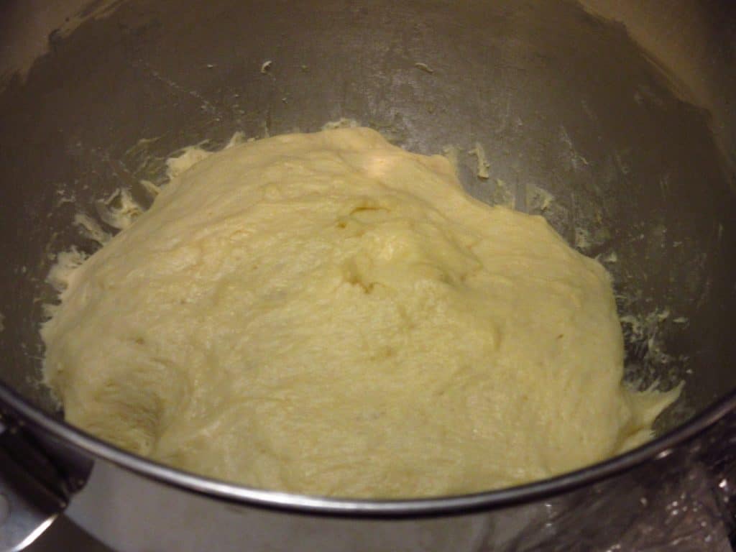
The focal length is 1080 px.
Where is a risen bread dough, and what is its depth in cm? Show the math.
Location: (342, 331)
Endpoints: (64, 300), (669, 397)
Size in pixels = √((669 − 64)² + (397 − 300)²) = 613 px
Real size ≈ 18.0 cm
Distance from the camera = focal length × real size / size in pixels = 1080 × 18.0 / 613 = 31.7 cm
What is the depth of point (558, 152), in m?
0.375
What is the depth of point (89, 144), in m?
0.353
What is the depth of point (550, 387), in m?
0.312
